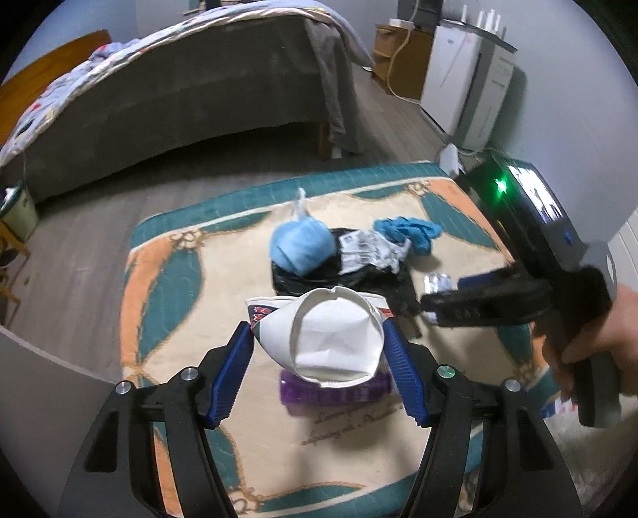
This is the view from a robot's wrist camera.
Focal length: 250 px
Input: Distance from the purple packet @ <335, 393> to the surface at <344, 172>? [centimeters] Answer in JSON.
Output: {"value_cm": 28.9}
Input: Compute the norm of the vector from the surface at <426, 105> to the surface at <120, 163>. [centimeters] Answer in JSON.
Output: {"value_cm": 143.4}
Input: Quick one: depth of the white paper cup @ <331, 339>? [centimeters] Answer in JSON.
Output: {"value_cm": 10.7}
Input: depth of the surface at <318, 241>
[centimeters] Answer in JSON.
Output: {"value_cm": 21.1}
Input: what depth is the purple packet @ <335, 393> at
[centimeters] Answer in JSON.
Output: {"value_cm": 17.1}
Input: what depth is the surface at <120, 163> at
[centimeters] Answer in JSON.
Output: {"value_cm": 63.6}
Input: Tell me how far into the scene the surface at <344, 172> sits, measured from the camera. [centimeters] Answer in JSON.
Output: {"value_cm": 34.0}
Input: Which is further into the scene, the surface at <474, 212> or the surface at <426, 105>? Answer in JSON.
Output: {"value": "surface at <426, 105>"}
